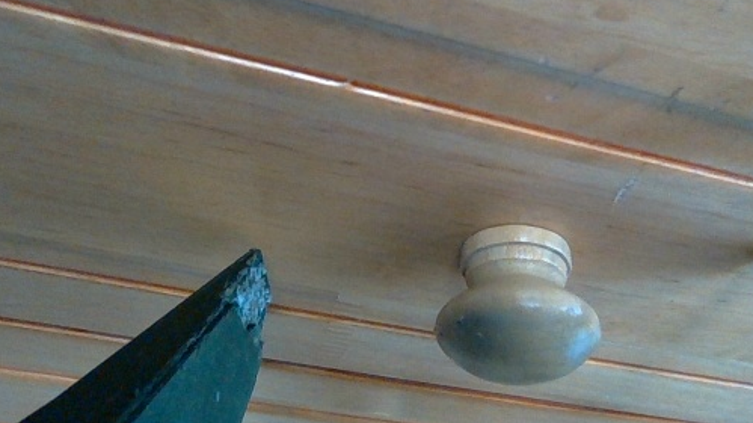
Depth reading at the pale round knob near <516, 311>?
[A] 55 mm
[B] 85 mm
B
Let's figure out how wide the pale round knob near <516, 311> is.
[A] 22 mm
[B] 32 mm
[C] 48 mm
A
